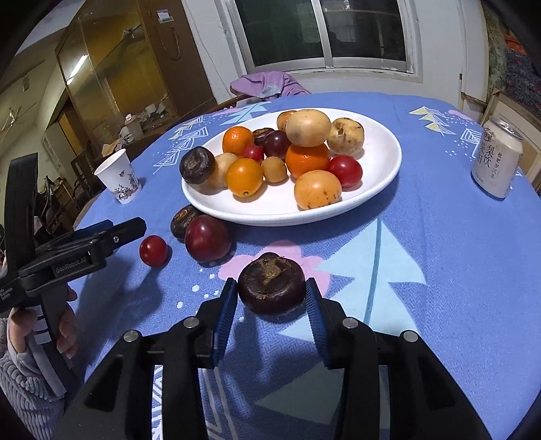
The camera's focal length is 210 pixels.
> What's the dark fruit's width? Tell me briefly.
It's about 40 mm across.
> Report the point-to-point distance between the dark fruit @ (271, 283) and the worktop @ (440, 254). Tell me briefly.
My estimate is 139 mm.
> depth from camera for the dark fruit
Tell me briefly.
Maybe 116 mm.
